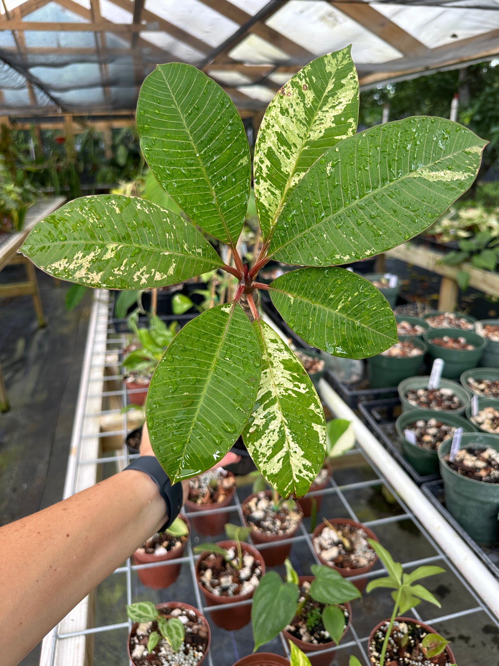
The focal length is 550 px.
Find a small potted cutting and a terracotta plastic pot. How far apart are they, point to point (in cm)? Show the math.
Small potted cutting: pixel (229, 576), depth ≈ 57.4 cm
Terracotta plastic pot: pixel (214, 600), depth ≈ 55.0 cm
Offset across the image ≈ 2.0 cm
Depth offset = 57.4 - 55.0 = 2.4 cm
Distance = sqrt(offset across the image^2 + depth offset^2) = sqrt(2.0^2 + 2.4^2) = 3.1 cm
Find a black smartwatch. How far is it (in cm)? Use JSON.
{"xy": [162, 484], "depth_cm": 42.0}
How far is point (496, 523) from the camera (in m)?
0.545
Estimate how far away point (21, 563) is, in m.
0.321
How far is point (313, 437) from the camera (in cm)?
32.6
